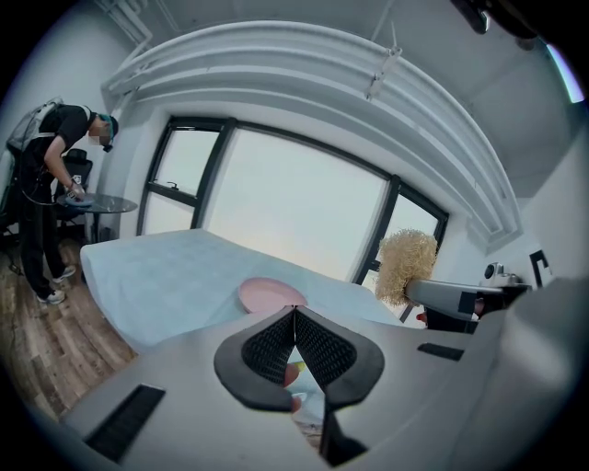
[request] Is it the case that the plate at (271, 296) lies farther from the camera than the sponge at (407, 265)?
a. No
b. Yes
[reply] b
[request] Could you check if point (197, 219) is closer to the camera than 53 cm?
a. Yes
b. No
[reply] b
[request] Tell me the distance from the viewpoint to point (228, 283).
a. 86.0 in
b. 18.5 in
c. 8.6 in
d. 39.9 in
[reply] b
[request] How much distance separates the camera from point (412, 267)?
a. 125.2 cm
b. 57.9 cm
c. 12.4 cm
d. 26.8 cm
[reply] c
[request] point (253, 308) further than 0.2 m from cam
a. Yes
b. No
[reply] a
